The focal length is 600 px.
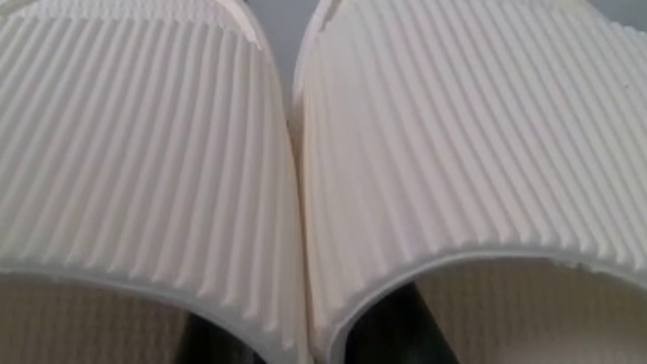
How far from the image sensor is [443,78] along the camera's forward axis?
122 mm

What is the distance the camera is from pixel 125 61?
0.114 meters

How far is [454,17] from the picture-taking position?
5.74 inches

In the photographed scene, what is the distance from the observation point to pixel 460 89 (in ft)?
0.385

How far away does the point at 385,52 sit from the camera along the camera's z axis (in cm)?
13.3

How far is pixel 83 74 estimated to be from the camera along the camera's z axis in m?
0.109

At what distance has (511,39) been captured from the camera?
13.3cm

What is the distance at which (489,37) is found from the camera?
0.136 m
